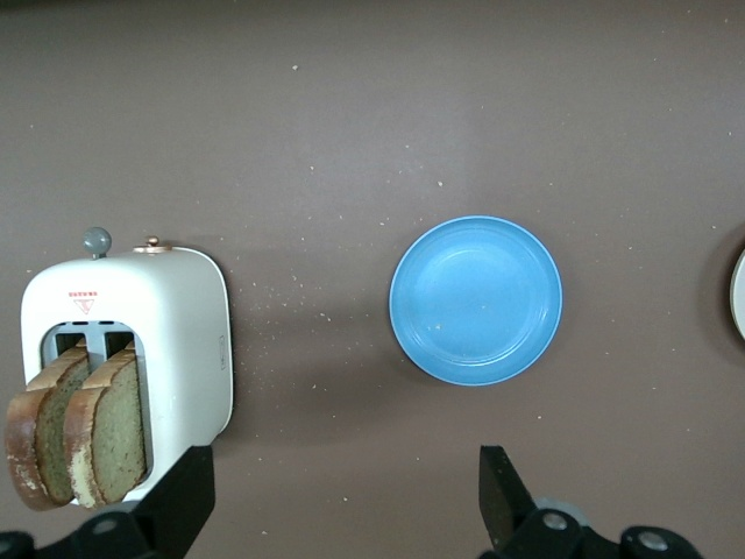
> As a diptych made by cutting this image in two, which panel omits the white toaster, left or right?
right
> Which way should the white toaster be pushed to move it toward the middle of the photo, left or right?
right
